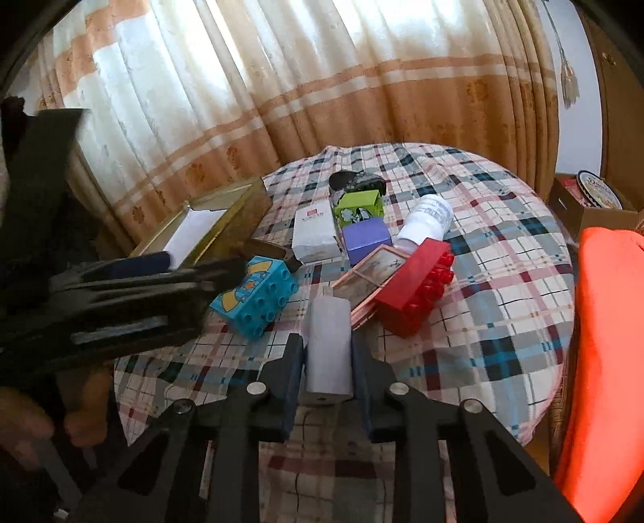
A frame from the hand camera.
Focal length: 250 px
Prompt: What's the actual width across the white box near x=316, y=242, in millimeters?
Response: around 41 millimeters

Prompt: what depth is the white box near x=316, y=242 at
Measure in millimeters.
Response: around 215 millimeters

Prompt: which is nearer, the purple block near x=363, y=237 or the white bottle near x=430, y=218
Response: the white bottle

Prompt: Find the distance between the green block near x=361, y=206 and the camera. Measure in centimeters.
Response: around 22.3 centimeters

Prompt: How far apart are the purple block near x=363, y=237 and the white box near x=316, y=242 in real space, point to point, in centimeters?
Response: around 4.1 centimeters

